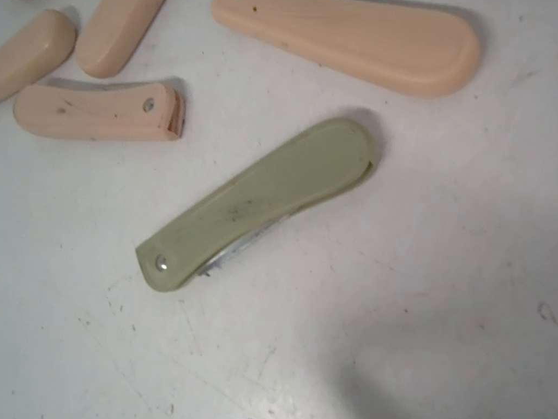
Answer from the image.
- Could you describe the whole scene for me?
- A green folding knife lies closed near the middle of a whitish surface, with a bit of its metal blade showing along one side. Several peach-coloured handles are spread along the top and left, some cut off by the edge of the picture. The lower part of the surface is mostly empty, with a soft shadow toward the bottom right.
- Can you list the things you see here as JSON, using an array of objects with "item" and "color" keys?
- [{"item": "folding knife", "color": "olive green"}, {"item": "folding-knife-like object with a rivet", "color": "pinkish peach"}, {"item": "smooth rounded handle at the top right", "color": "peach"}, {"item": "smooth rounded handle at the top left", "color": "peach"}, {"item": "smooth rounded handle at the left edge", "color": "peach"}, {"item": "tabletop-like surface", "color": "whitish grey"}]
- Which one's nearer, the point at (x=308, y=39) or the point at (x=130, y=392)?
- The point at (x=308, y=39).
- Which has the lower depth value, the point at (x=331, y=403) or the point at (x=276, y=131)?
- The point at (x=331, y=403).
- What depth would a depth sensor at the camera report for the olive-green fruit knife at pixel (x=257, y=205)?
- 13.5 centimeters.
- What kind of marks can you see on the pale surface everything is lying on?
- The pale surface has scattered thin scratches and small dark specks.
